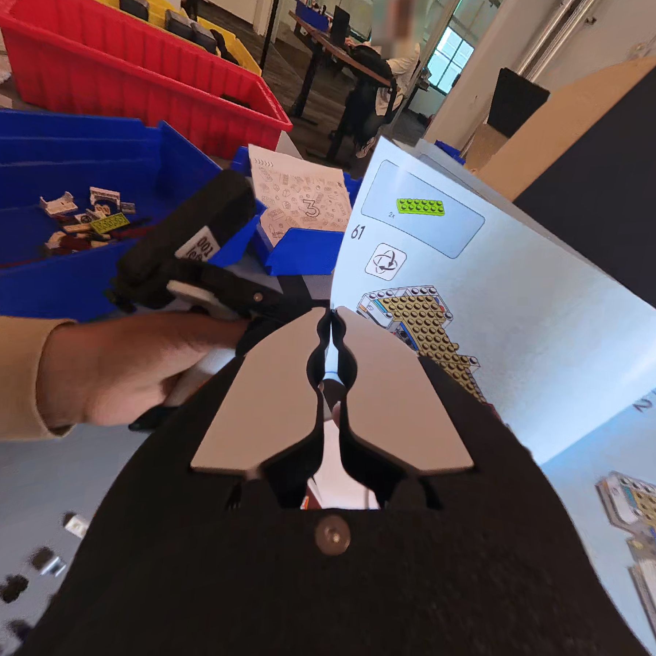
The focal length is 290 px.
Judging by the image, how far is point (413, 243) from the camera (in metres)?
0.135

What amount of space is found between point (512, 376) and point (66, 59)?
0.669m

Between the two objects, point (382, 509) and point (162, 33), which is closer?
point (382, 509)

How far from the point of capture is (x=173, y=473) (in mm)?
63

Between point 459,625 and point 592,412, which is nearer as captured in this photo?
point 459,625

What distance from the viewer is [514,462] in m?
0.064

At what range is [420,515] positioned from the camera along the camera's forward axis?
0.170 feet

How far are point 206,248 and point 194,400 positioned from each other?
0.596 feet

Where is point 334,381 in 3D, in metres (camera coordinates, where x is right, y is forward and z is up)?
(0.009, 0.392, -0.071)

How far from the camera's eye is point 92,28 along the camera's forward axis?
557 mm

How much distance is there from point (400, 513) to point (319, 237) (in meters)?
0.418

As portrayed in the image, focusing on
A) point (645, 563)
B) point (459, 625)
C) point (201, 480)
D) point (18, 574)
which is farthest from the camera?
point (18, 574)

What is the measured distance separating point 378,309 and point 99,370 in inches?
6.04

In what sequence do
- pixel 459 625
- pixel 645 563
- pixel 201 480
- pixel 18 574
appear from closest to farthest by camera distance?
pixel 459 625, pixel 201 480, pixel 645 563, pixel 18 574

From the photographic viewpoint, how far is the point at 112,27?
1.855 feet

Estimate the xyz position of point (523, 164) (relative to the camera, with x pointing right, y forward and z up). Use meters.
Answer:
(0.120, 0.178, 0.100)

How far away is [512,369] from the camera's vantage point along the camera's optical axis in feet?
0.488

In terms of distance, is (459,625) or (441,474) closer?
(459,625)

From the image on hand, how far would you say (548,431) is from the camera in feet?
0.512

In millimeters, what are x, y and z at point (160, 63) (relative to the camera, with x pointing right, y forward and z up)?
(-351, 624, 556)

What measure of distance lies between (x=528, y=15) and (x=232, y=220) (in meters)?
5.499

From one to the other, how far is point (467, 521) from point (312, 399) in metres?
0.043

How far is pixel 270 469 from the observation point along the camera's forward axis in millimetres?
65
